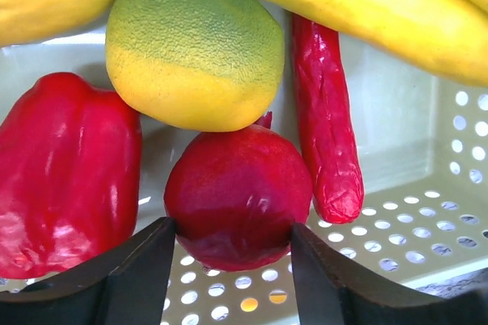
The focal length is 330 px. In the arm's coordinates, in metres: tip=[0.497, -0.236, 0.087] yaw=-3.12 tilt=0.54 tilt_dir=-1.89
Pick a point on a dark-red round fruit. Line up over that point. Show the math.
Dark-red round fruit: at (238, 189)
Where the gripper would land: (230, 230)
Error right in the image ≈ 0.002 m
Error up in the image ≈ 0.026 m
Image right, in the arm's axes = (cos(yaw), sin(yaw)) = (cos(-3.12), sin(-3.12)) = (-1.000, -0.022)
Image up, in the arm's axes = (-sin(yaw), cos(yaw)) = (0.022, -1.000)
Move = error right × image right + error up × image up = 0.002 × (-1.000, -0.022) + 0.026 × (0.022, -1.000) = (-0.001, -0.026) m
Goal = tip + move = (0.497, -0.236) + (-0.001, -0.026) = (0.496, -0.262) m
Length of the move = √((-0.001)² + (-0.026)²) = 0.026 m
Lined up already (within 0.02 m)? 0.026 ≥ 0.02, so no
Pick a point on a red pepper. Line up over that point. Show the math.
Red pepper: at (54, 167)
Where the gripper would land: (230, 230)
Error right in the image ≈ -0.070 m
Error up in the image ≈ 0.032 m
Image right, in the arm's axes = (cos(yaw), sin(yaw)) = (cos(-3.12), sin(-3.12)) = (-1.000, -0.022)
Image up, in the arm's axes = (-sin(yaw), cos(yaw)) = (0.022, -1.000)
Move = error right × image right + error up × image up = -0.070 × (-1.000, -0.022) + 0.032 × (0.022, -1.000) = (0.071, -0.030) m
Goal = tip + move = (0.497, -0.236) + (0.071, -0.030) = (0.568, -0.266) m
Length of the move = √(0.071² + (-0.030)²) = 0.077 m
Lined up already (within 0.02 m)? 0.077 ≥ 0.02, so no
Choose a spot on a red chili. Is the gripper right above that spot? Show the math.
Red chili: at (325, 127)
Where the gripper would land: (230, 230)
Error right in the image ≈ 0.056 m
Error up in the image ≈ 0.040 m
Image right, in the arm's axes = (cos(yaw), sin(yaw)) = (cos(-3.12), sin(-3.12)) = (-1.000, -0.022)
Image up, in the arm's axes = (-sin(yaw), cos(yaw)) = (0.022, -1.000)
Move = error right × image right + error up × image up = 0.056 × (-1.000, -0.022) + 0.040 × (0.022, -1.000) = (-0.055, -0.041) m
Goal = tip + move = (0.497, -0.236) + (-0.055, -0.041) = (0.442, -0.277) m
Length of the move = √((-0.055)² + (-0.041)²) = 0.069 m
Lined up (within 0.02 m)? 0.069 ≥ 0.02, so no
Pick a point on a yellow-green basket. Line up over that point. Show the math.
Yellow-green basket: at (409, 227)
Where the gripper would land: (230, 230)
Error right in the image ≈ 0.107 m
Error up in the image ≈ -0.017 m
Image right, in the arm's axes = (cos(yaw), sin(yaw)) = (cos(-3.12), sin(-3.12)) = (-1.000, -0.022)
Image up, in the arm's axes = (-sin(yaw), cos(yaw)) = (0.022, -1.000)
Move = error right × image right + error up × image up = 0.107 × (-1.000, -0.022) + (-0.017) × (0.022, -1.000) = (-0.107, 0.015) m
Goal = tip + move = (0.497, -0.236) + (-0.107, 0.015) = (0.390, -0.221) m
Length of the move = √((-0.107)² + 0.015²) = 0.108 m
Lined up already (within 0.02 m)? 0.108 ≥ 0.02, so no
